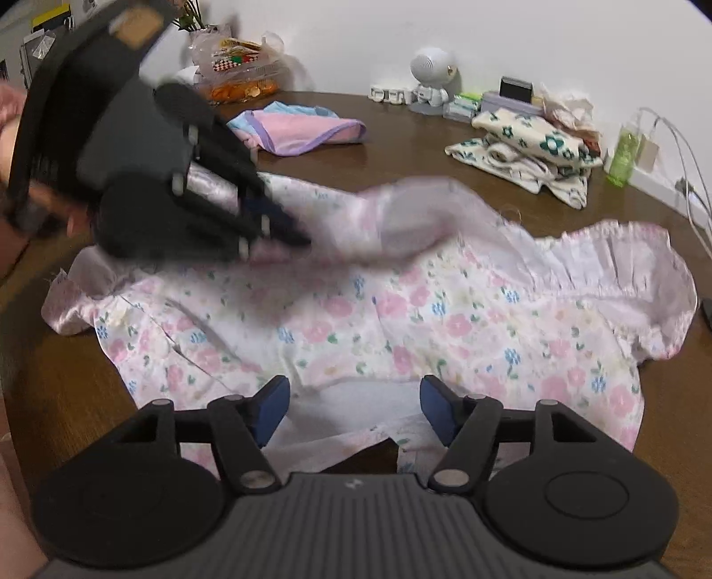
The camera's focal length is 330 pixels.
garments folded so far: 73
Input: What's the distance to the white wall seen at 489,40 from the camera position?
Output: 0.406m.
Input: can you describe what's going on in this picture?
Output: a white cloth with pink flowers and ruffled edges is spread out on a dark brown table, and a black gripper is reaching over it from the left. another gripper shows along the bottom edge. at the back there are other folded fabrics, a plastic bag and some small items near a white wall.
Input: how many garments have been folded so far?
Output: 73 garments
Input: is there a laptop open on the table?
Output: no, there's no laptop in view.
Input: distance camera point 514,275
Output: 0.202m.
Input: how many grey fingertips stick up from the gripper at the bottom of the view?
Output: two
